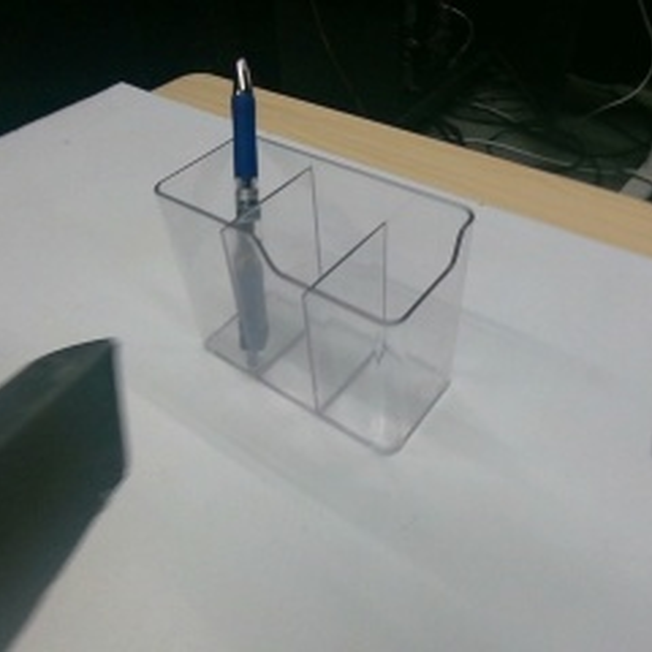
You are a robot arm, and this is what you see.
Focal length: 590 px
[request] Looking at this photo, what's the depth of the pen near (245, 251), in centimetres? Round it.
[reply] approx. 24 cm
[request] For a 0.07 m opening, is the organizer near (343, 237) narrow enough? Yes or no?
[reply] no
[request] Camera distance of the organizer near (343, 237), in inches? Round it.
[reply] approx. 11 in
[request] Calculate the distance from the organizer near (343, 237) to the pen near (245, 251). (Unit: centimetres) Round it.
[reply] approx. 5 cm
